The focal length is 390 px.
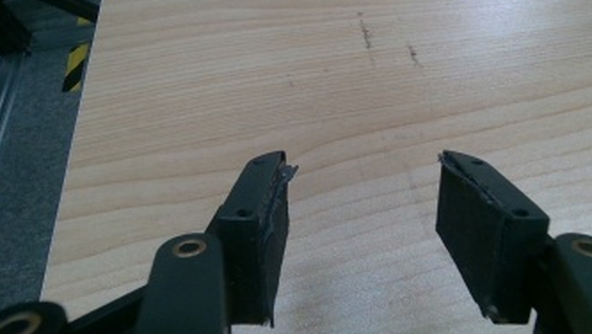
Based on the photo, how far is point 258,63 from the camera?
0.201m

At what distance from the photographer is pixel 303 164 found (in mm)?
166

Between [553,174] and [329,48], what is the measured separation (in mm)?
120

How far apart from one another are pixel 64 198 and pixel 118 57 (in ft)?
0.279

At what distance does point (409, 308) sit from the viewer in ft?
0.428

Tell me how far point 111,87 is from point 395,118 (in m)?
0.145

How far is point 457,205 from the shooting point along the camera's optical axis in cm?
9.1

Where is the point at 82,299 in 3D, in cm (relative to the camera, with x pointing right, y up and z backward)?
(-7.8, -4.9, -14.8)

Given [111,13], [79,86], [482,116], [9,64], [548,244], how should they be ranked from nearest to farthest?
1. [548,244]
2. [482,116]
3. [111,13]
4. [79,86]
5. [9,64]

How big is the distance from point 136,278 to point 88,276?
1.9cm

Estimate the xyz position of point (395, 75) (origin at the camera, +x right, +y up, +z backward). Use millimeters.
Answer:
(49, 45, -185)

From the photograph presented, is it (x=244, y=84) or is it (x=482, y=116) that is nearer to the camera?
(x=482, y=116)

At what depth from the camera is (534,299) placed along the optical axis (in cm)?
7.1

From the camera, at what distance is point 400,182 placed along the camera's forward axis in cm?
15.5

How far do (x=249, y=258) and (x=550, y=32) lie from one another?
0.198m

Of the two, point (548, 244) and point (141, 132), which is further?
point (141, 132)

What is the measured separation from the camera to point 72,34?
3.996 ft

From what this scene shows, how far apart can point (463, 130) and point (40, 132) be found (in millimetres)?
1132

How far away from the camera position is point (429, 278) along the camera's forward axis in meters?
0.135

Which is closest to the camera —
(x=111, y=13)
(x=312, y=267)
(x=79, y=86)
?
(x=312, y=267)

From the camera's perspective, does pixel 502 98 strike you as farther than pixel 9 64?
No

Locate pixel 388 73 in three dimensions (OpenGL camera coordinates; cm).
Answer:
(4.6, 4.6, -18.7)

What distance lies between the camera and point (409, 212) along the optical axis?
0.148 metres
